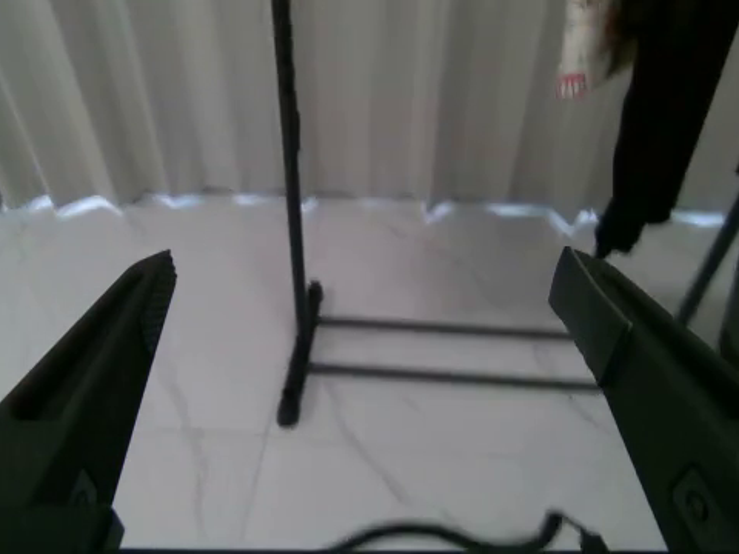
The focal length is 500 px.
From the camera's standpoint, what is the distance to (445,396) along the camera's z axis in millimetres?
994

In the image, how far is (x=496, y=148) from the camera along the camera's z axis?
1.49m

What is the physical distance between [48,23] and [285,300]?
0.93 m

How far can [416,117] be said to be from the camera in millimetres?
1417

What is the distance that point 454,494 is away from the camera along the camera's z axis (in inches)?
32.88

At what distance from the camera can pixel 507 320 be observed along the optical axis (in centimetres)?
117.9

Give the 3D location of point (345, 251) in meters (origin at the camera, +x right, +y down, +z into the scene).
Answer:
(-0.068, -0.069, 1.375)

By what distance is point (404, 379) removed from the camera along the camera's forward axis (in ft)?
3.36

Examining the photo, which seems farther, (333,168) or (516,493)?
(333,168)

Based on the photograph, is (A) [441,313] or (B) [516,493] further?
(A) [441,313]

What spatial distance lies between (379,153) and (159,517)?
3.689 ft

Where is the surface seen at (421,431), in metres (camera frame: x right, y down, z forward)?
(0.093, 0.285, 0.928)

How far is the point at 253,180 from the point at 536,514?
119.0 centimetres

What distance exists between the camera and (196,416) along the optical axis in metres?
0.93

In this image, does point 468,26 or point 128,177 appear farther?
point 128,177

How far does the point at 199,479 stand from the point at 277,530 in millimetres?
165

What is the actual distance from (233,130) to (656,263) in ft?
3.97

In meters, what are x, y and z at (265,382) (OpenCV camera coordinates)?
(-0.211, 0.214, 0.998)

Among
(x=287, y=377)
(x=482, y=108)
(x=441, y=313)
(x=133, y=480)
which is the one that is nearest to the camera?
(x=133, y=480)

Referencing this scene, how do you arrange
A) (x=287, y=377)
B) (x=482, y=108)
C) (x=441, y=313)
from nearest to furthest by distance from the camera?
1. (x=287, y=377)
2. (x=441, y=313)
3. (x=482, y=108)

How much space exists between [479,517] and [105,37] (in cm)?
141.8

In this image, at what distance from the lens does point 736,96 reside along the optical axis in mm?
1314

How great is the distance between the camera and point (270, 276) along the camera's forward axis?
127.6cm
